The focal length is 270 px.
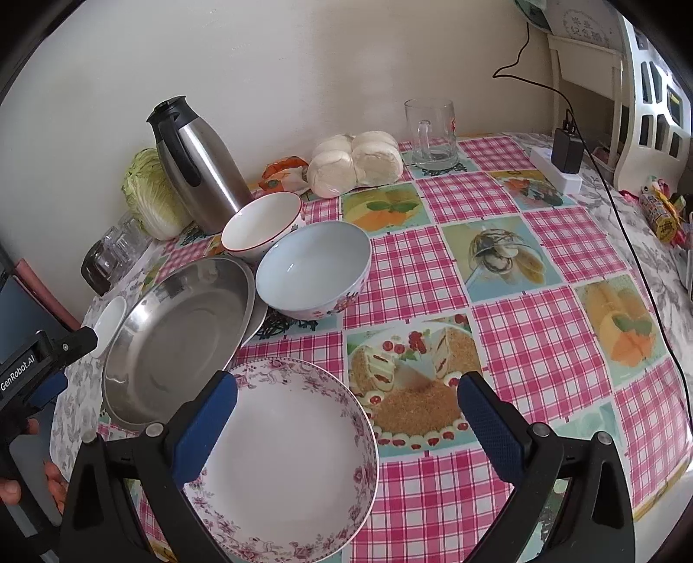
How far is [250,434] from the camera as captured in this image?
0.672 feet

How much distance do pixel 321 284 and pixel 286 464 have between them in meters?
0.172

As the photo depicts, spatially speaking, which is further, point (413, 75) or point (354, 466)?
point (413, 75)

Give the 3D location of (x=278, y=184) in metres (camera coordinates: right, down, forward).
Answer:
(-0.113, -0.190, 0.408)

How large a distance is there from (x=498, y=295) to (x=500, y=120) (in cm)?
53.5

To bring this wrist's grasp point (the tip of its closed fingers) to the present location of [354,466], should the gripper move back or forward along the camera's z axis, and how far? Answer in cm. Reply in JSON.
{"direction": "forward", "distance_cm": 4.0}

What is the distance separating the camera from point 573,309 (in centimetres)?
19.2

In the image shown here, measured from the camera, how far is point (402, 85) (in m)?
0.420

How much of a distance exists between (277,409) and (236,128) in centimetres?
57.2

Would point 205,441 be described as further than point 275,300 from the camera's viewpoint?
No

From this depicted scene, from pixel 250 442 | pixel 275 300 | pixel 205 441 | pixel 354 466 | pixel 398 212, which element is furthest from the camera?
pixel 398 212

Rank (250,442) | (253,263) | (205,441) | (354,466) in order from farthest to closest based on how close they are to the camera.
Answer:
1. (253,263)
2. (250,442)
3. (354,466)
4. (205,441)

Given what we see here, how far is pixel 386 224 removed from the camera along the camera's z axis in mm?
330

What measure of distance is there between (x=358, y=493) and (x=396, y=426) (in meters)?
0.061

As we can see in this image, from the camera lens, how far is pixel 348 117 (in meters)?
0.482

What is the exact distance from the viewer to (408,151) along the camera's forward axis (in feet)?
1.506

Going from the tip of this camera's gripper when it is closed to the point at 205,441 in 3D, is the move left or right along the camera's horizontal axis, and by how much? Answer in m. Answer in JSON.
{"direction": "left", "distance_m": 0.050}

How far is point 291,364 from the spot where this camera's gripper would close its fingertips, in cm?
10.1

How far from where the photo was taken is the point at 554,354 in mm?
178

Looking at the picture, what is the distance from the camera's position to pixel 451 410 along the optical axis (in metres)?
0.183

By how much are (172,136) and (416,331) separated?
41.3 cm

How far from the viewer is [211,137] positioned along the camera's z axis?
35.8 cm

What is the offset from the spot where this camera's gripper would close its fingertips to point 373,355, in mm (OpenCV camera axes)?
(23, 14, 100)

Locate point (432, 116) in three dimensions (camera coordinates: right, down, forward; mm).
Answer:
(130, -270, 313)

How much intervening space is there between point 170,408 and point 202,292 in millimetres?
150

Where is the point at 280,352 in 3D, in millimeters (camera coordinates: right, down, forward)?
(-66, 55, 258)

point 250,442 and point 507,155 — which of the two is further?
point 507,155
